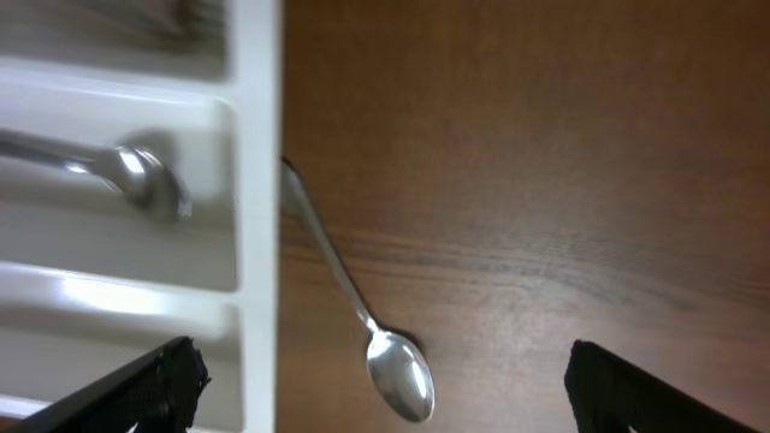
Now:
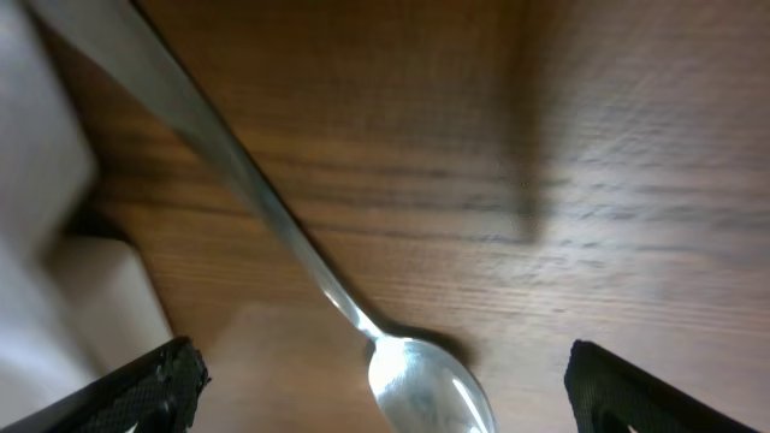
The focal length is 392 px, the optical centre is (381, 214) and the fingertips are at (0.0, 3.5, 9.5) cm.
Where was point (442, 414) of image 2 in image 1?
[407, 389]
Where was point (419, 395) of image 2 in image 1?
[394, 374]
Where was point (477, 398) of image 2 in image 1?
[427, 379]
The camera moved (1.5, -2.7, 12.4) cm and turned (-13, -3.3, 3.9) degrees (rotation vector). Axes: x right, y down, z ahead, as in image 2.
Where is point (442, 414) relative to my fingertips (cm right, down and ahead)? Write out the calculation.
In image 1: (407, 389)
Lens distortion: small
With the camera's turn undone = (407, 389) rotated by (13, 3.3, -3.9) degrees = (435, 289)
Disparity in y = 289 - 414 = -125 px
Pixels from centre = 289 - 214 = 75 px
Depth = (focal length * move down - pixels from centre * move ahead) / disparity = (392 * (-2.7) - 75 * 12.4) / (-125) = (-1058.4 - 930) / (-125) = -1988.4 / (-125) = 15.9 cm
Right of the camera = (x - centre x) * depth / focal length = (442 - 381) * 15.9 / 392 = 2.5 cm
Down from the camera = (y - centre y) * depth / focal length = (414 - 214) * 15.9 / 392 = 8.1 cm
From the fingertips = (right, down, depth) - fingertips = (2.5, 8.1, 15.9) - (0.0, 3.5, 9.5) = (2.5, 4.6, 6.4) cm
Would the fingertips close on that exact spot? no
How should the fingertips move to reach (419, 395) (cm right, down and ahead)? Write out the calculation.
In image 1: (394, 374)
Lens distortion: small
With the camera's turn undone = (394, 374) rotated by (13, 3.3, -3.9) degrees = (423, 276)
Disparity in y = 276 - 395 = -119 px
Pixels from centre = 276 - 214 = 62 px
Depth = (focal length * move down - pixels from centre * move ahead) / disparity = (392 * (-2.7) - 62 * 12.4) / (-119) = (-1058.4 - 768.8) / (-119) = -1827.2 / (-119) = 15.4 cm
Right of the camera = (x - centre x) * depth / focal length = (419 - 381) * 15.4 / 392 = 1.5 cm
Down from the camera = (y - centre y) * depth / focal length = (395 - 214) * 15.4 / 392 = 7.1 cm
From the fingertips = (right, down, depth) - fingertips = (1.5, 7.1, 15.4) - (0.0, 3.5, 9.5) = (1.5, 3.6, 5.9) cm
Would the fingertips close on that exact spot? no
